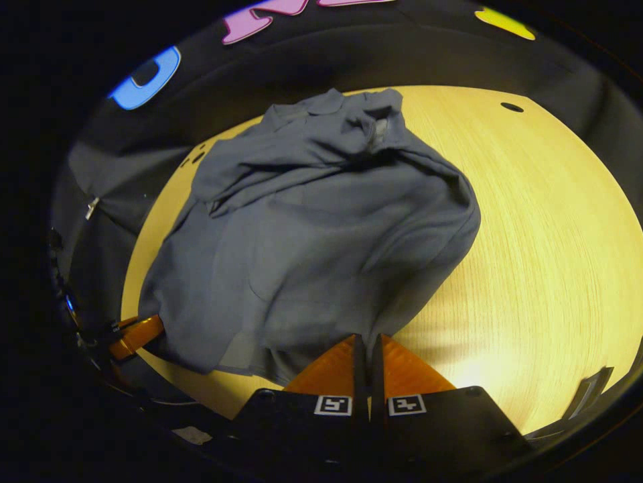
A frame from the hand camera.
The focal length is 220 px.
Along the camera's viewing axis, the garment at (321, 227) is 8 inches out.
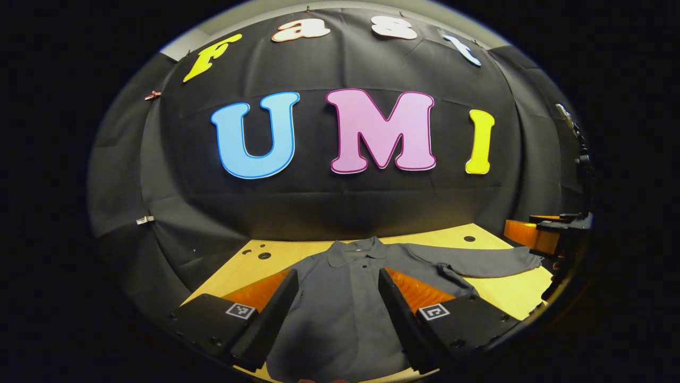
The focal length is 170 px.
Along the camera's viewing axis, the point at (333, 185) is 22 inches out.
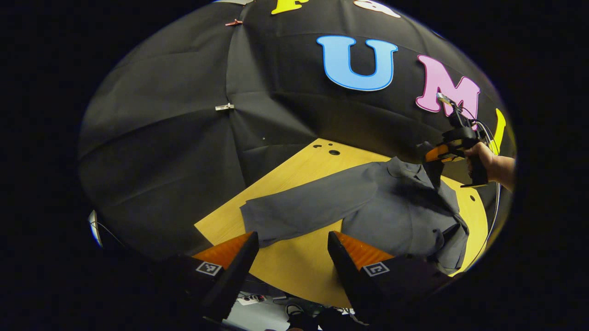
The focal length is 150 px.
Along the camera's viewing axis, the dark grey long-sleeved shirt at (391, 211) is 13 inches out.
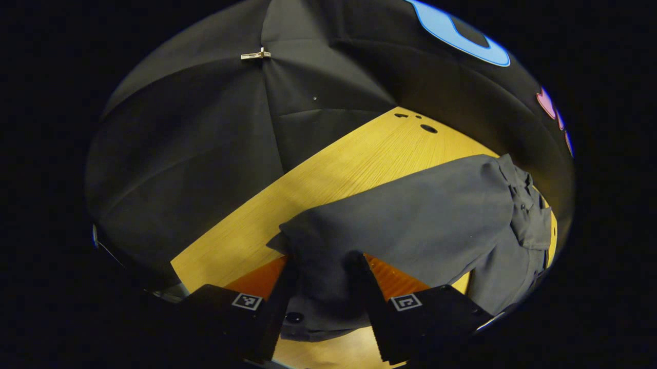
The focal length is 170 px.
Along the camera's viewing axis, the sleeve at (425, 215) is 7 inches out.
